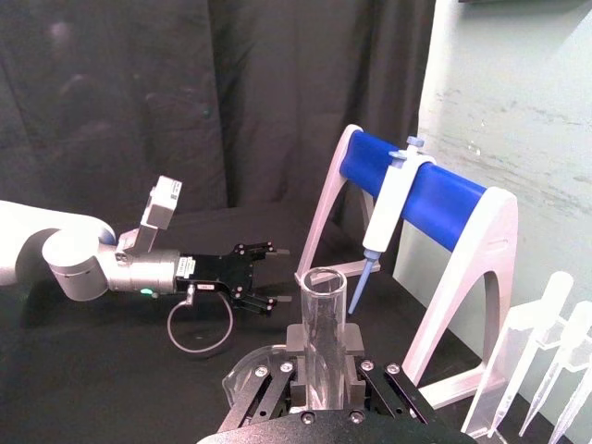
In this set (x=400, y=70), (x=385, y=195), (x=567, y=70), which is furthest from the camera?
(x=400, y=70)

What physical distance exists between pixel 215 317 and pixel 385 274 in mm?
323

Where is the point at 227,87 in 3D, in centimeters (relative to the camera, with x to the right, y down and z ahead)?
(-14.8, -29.4, 79.0)

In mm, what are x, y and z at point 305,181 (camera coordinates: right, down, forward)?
(27, -107, 958)

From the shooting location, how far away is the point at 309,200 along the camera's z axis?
97.4cm

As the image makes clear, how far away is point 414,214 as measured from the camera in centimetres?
41.3

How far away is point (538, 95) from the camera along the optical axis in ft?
2.147

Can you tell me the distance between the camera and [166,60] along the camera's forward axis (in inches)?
28.22

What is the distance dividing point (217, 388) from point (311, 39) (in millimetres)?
704

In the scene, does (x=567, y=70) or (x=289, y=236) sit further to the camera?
(x=289, y=236)

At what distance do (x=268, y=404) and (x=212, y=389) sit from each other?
37.5 centimetres

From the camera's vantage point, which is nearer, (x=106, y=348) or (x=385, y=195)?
(x=385, y=195)

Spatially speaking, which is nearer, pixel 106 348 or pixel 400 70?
pixel 106 348

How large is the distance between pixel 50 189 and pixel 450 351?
0.823m

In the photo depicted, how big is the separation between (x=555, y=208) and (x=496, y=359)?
46.4 centimetres

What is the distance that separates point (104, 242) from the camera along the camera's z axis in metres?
0.462

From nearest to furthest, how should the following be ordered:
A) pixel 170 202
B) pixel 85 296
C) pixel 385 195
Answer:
pixel 170 202 → pixel 385 195 → pixel 85 296

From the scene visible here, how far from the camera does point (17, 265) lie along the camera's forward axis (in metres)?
0.428

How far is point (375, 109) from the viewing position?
2.885 feet

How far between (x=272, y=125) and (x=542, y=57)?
54.3 cm

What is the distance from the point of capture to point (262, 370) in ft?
0.434

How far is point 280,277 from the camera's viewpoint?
2.199ft

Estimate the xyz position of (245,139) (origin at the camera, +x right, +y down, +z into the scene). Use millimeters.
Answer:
(-117, -197, 860)
